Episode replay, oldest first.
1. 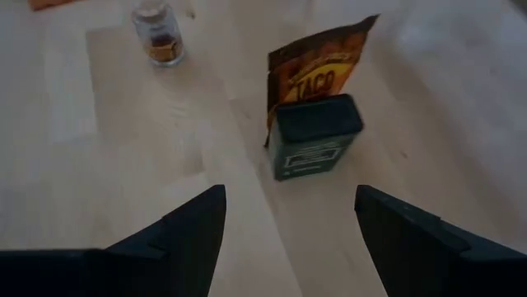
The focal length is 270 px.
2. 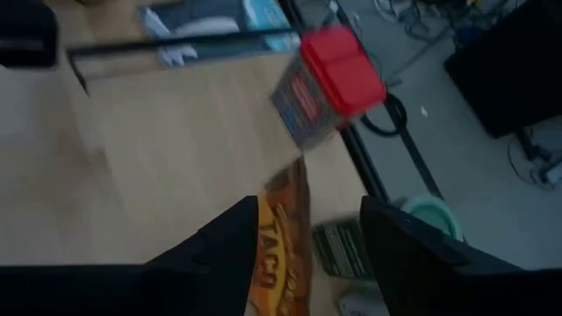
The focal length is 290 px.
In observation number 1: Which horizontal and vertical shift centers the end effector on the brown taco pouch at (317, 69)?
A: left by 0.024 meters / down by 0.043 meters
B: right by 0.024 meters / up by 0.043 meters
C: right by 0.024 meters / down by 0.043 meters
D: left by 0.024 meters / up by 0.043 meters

B: right by 0.024 meters / up by 0.043 meters

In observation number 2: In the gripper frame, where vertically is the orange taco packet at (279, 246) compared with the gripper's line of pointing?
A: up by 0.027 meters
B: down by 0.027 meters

B: down by 0.027 meters

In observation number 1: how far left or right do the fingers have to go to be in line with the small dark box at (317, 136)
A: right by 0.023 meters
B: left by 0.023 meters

A: right by 0.023 meters

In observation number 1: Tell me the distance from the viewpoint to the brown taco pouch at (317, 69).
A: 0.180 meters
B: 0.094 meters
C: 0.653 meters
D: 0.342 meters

A: 0.180 meters

